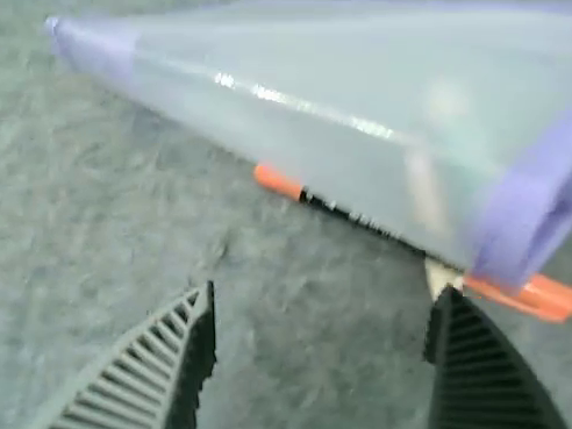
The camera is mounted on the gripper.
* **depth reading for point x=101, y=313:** 8.3 inches.
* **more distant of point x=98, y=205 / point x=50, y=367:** Point x=98, y=205.
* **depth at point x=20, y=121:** 10.1 inches.
